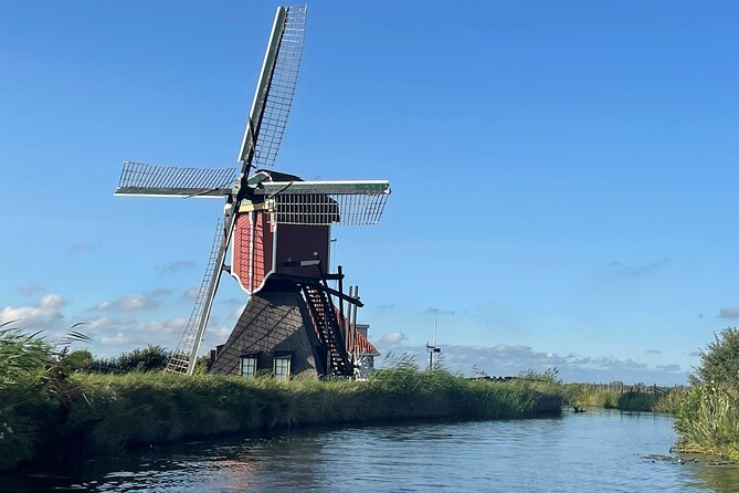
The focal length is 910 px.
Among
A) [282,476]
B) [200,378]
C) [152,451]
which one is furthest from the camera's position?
[200,378]

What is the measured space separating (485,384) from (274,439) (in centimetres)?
2058

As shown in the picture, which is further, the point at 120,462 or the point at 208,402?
the point at 208,402

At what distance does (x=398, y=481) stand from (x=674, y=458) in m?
9.33

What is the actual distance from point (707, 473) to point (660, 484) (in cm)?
210

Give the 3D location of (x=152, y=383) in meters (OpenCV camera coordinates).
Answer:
(-5.55, 3.50, 23.39)

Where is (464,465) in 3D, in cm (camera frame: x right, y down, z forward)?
(225, 519, 2161)

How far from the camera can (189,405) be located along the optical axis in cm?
2470

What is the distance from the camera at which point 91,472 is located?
1794cm

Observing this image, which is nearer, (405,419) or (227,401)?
(227,401)

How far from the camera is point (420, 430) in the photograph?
31.9 m

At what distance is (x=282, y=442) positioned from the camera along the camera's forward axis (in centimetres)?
2506

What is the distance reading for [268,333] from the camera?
1473 inches

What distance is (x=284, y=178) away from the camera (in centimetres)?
3772

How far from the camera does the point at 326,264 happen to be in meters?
38.2

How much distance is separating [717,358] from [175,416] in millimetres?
20701

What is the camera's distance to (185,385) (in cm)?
2478

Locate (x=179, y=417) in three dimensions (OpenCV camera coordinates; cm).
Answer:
(-501, 450, 2408)

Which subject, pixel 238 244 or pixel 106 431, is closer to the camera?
pixel 106 431

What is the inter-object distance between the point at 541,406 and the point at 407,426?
16.3m

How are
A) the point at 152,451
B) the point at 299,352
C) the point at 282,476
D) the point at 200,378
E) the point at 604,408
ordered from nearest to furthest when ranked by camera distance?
the point at 282,476
the point at 152,451
the point at 200,378
the point at 299,352
the point at 604,408

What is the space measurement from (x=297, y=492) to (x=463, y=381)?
2707 centimetres

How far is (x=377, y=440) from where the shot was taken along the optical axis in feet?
88.5
